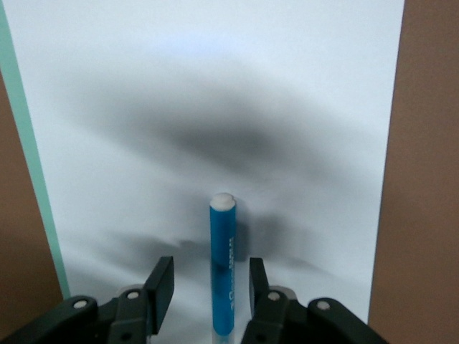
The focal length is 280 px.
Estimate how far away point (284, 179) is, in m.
0.170
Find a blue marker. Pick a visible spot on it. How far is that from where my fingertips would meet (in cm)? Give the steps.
Where the fingertips would meet: pixel (212, 274), depth ≈ 16.4 cm
Blue marker: pixel (223, 268), depth ≈ 17.6 cm
Ahead = object depth − fingertip depth = 17.6 − 16.4 = 1.2 cm
Right of the fingertips ≈ 0.6 cm
Down from the fingertips ≈ 0.1 cm
Distance = √(ahead² + right² + down²) = √(1.2² + 0.6² + 0.1²) = 1.3 cm
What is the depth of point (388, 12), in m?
0.143
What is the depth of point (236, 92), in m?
0.157
